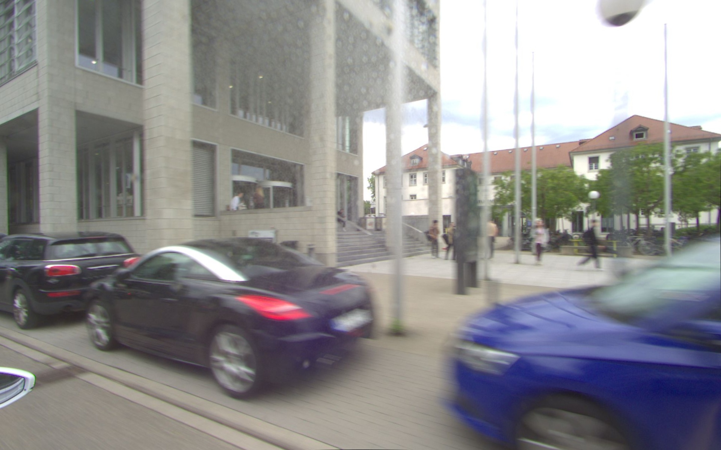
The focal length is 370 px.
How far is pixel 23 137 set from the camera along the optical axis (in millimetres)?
13748

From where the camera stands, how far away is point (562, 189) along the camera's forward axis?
22.8 meters

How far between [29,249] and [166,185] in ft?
7.80

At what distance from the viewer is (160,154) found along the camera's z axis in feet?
24.5

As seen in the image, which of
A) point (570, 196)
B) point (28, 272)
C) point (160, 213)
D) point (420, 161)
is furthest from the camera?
point (420, 161)

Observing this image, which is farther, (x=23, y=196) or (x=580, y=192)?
(x=580, y=192)

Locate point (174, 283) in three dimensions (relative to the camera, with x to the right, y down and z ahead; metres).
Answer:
(-1.99, 0.53, 3.93)

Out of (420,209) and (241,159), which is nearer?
(241,159)

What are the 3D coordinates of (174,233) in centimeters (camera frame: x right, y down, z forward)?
(-385, 2, 762)

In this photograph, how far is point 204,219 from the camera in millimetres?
14346

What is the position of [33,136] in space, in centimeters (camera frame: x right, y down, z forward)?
(-1211, -340, 1365)

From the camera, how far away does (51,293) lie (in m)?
5.59

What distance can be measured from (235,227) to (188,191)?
6.77 metres

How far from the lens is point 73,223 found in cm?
1067

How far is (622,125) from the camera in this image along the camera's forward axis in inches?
148

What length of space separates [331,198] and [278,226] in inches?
92.9

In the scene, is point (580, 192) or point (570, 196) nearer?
point (570, 196)

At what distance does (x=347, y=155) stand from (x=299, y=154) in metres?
4.64

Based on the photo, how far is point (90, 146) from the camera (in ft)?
47.4

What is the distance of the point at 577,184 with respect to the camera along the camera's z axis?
23.1 metres

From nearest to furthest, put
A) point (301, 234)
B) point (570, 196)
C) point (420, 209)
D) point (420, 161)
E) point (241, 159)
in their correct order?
1. point (301, 234)
2. point (241, 159)
3. point (570, 196)
4. point (420, 209)
5. point (420, 161)

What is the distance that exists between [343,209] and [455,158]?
4599 cm

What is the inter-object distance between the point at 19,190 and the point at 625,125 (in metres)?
24.5
